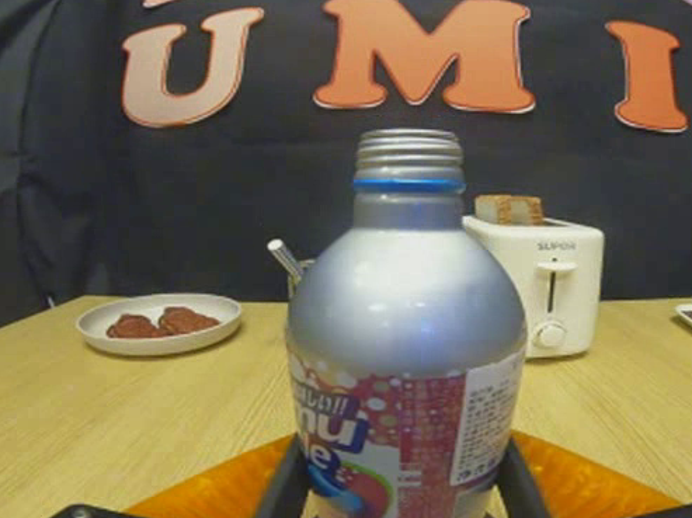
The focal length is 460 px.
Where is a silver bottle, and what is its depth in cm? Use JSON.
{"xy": [404, 308], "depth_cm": 10.2}
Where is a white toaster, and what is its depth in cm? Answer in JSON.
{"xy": [548, 256], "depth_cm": 41.7}
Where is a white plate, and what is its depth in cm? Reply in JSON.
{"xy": [216, 308], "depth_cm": 56.7}
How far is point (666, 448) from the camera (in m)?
0.263
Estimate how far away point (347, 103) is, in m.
0.733
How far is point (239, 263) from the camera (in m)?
0.807
